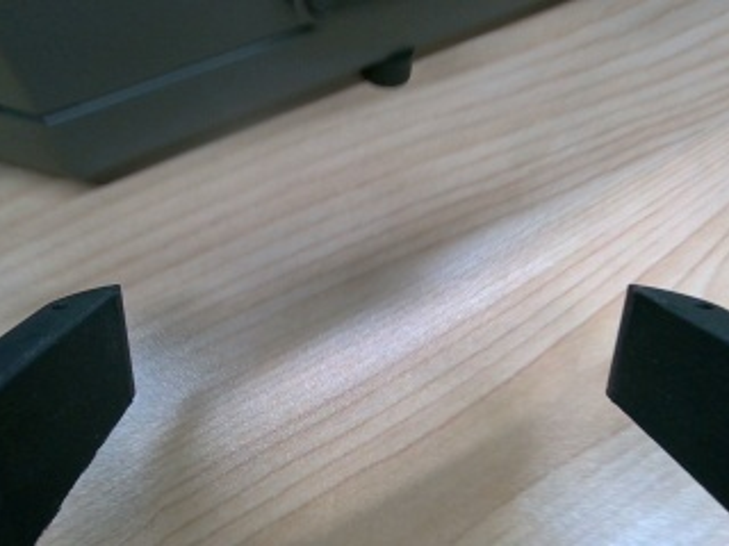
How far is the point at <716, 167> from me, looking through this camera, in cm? ~19.4 centimetres
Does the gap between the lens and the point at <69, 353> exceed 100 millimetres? no
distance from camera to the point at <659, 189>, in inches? ~7.3 inches
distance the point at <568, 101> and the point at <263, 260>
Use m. ~0.143 metres
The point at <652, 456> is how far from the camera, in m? ~0.134 metres
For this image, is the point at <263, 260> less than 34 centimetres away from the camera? yes
